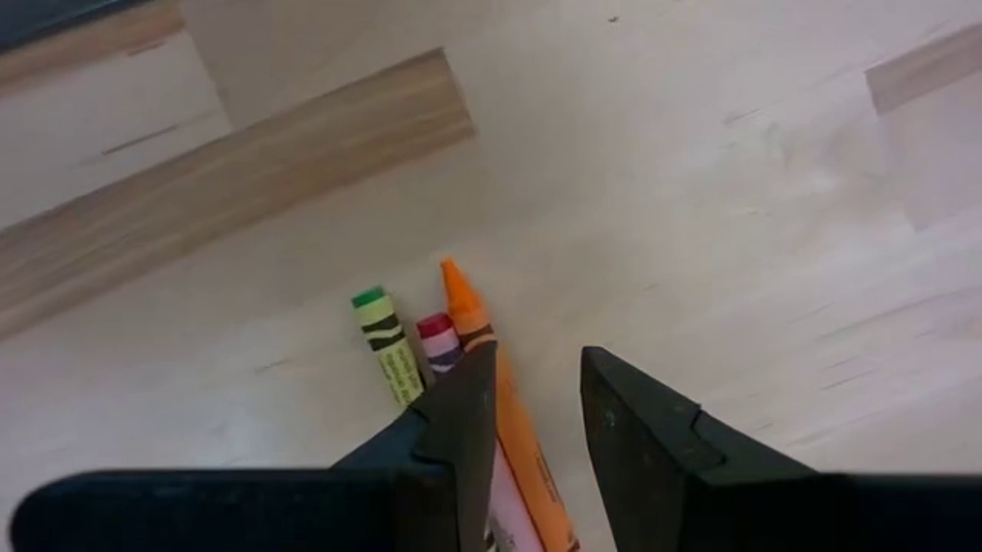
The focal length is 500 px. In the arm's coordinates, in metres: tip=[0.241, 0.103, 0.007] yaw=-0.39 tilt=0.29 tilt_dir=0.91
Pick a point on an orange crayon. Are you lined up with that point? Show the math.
Orange crayon: pixel (471, 324)
Where the gripper would land: (530, 352)
Gap right in the image ≈ -0.015 m
Gap up in the image ≈ 0.009 m
Image right, in the arm's axes = (cos(yaw), sin(yaw)) = (cos(-0.39), sin(-0.39)) = (0.925, -0.380)
Image up, in the arm's axes = (-sin(yaw), cos(yaw)) = (0.380, 0.925)
Move = gap right × image right + gap up × image up = -0.015 × (0.925, -0.380) + 0.009 × (0.380, 0.925) = (-0.010, 0.014) m
Target = tip + move = (0.241, 0.103) + (-0.010, 0.014) = (0.231, 0.117) m
Length of the move = √((-0.010)² + 0.014²) = 0.017 m
Lined up (within 0.02 m)? 0.017 < 0.02, so yes
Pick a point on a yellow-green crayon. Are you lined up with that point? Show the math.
Yellow-green crayon: pixel (384, 330)
Where the gripper would land: (530, 352)
Gap right in the image ≈ -0.035 m
Gap up in the image ≈ 0.007 m
Image right, in the arm's axes = (cos(yaw), sin(yaw)) = (cos(-0.39), sin(-0.39)) = (0.925, -0.380)
Image up, in the arm's axes = (-sin(yaw), cos(yaw)) = (0.380, 0.925)
Move = gap right × image right + gap up × image up = -0.035 × (0.925, -0.380) + 0.007 × (0.380, 0.925) = (-0.030, 0.020) m
Target = tip + move = (0.241, 0.103) + (-0.030, 0.020) = (0.211, 0.123) m
Length of the move = √((-0.030)² + 0.020²) = 0.036 m
Lined up (within 0.02 m)? 0.036 ≥ 0.02, so no
